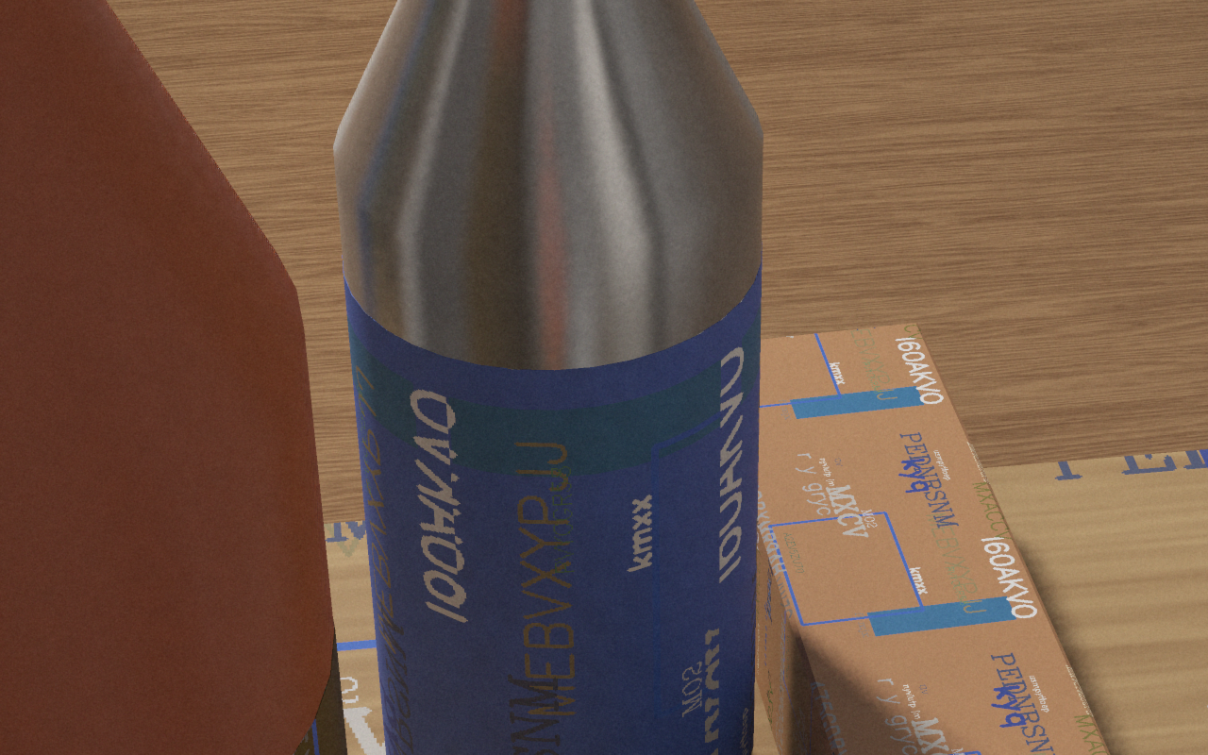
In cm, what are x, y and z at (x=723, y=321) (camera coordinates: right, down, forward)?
(1.7, -0.8, 38.6)

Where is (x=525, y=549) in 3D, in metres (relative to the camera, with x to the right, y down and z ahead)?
(-0.011, 0.025, 0.395)

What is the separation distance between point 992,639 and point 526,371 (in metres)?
0.11

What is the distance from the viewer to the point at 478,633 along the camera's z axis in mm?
407

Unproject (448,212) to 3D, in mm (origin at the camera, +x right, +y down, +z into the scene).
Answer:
(-21, -22, 367)

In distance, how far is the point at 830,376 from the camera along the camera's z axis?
50.0cm

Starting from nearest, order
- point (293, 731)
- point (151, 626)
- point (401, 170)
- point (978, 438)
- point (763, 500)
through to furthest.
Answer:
1. point (151, 626)
2. point (293, 731)
3. point (401, 170)
4. point (763, 500)
5. point (978, 438)

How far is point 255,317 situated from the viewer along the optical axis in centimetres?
24.0

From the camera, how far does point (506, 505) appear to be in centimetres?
39.1

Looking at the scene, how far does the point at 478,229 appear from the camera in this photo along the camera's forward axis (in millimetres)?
366

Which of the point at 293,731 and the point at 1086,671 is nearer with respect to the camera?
the point at 293,731

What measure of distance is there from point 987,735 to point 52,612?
22.8 centimetres

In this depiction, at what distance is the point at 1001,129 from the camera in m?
2.04

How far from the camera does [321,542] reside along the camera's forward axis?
26.1 centimetres

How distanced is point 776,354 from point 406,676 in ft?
0.37

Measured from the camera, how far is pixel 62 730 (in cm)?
23.0

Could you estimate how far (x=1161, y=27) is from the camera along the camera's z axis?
216.3 cm

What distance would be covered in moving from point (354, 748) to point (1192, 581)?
157 millimetres

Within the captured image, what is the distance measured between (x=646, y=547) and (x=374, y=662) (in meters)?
0.11

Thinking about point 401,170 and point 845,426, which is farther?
point 845,426

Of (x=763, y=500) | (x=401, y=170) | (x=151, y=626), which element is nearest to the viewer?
(x=151, y=626)

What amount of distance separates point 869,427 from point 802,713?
0.07 m
